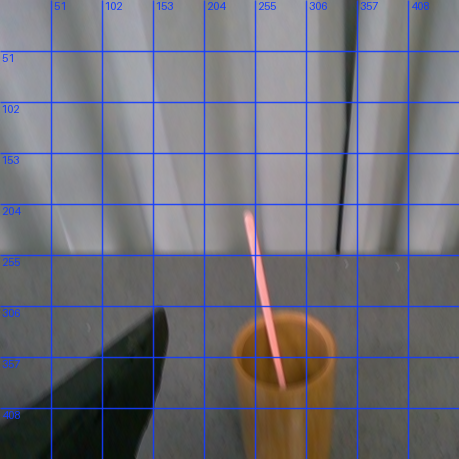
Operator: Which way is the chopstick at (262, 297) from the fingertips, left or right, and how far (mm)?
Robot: It's 27mm left.
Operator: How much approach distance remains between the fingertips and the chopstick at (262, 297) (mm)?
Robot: I'd say 171mm.
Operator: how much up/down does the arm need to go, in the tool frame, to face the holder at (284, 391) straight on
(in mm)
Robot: Around 151mm down, I think.
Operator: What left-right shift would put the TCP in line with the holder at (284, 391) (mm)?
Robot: It's 8mm left.
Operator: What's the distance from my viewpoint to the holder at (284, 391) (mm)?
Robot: About 257mm.
